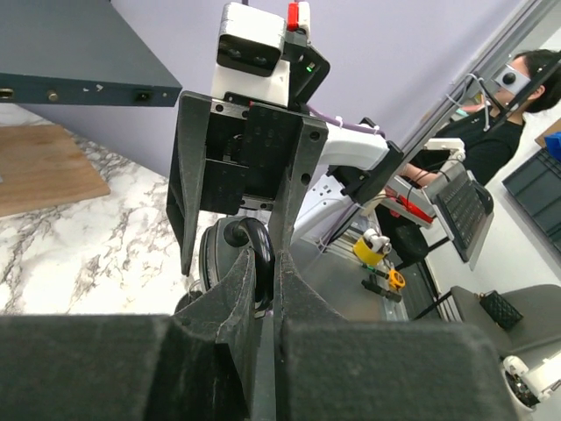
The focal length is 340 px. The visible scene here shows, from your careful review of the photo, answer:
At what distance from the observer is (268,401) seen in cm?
6.8

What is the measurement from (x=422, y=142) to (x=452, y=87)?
132 mm

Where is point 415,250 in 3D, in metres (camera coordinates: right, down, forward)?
(0.664, 0.179, 1.720)

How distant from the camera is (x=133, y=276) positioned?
644mm

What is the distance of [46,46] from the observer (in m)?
0.45

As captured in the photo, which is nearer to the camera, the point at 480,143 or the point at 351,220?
the point at 351,220

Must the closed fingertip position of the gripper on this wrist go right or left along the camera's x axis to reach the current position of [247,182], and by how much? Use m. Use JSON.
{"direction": "left", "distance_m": 0.023}

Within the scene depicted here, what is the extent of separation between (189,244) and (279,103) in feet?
0.41

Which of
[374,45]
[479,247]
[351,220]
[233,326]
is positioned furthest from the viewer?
[351,220]

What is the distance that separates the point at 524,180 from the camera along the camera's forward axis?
245.8 centimetres

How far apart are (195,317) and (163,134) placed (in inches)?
33.44

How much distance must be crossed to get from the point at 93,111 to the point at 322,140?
0.76 m

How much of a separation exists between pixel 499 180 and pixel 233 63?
299.1 centimetres

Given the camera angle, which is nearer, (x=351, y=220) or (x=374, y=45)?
(x=374, y=45)

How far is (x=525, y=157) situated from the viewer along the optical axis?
2517mm

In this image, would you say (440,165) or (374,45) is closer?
(374,45)

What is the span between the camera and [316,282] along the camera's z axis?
2.964 ft

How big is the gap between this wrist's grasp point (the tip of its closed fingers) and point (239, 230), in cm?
2.6

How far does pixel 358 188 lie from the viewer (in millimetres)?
591

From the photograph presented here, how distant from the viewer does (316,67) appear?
1.021ft

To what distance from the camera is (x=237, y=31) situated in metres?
0.21

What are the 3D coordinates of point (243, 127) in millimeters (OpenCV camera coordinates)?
(-30, -66, 259)

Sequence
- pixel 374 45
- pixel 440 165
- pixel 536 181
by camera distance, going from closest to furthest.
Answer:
pixel 374 45 < pixel 440 165 < pixel 536 181

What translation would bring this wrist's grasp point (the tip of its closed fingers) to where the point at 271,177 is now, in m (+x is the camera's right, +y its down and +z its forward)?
(-0.003, -0.049, 0.133)

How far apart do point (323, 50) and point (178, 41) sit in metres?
0.30

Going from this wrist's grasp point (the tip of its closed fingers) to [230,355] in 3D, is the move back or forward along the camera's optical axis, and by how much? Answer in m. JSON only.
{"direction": "back", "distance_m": 0.102}

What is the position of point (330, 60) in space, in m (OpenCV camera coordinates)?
(0.101, -0.324, 0.721)
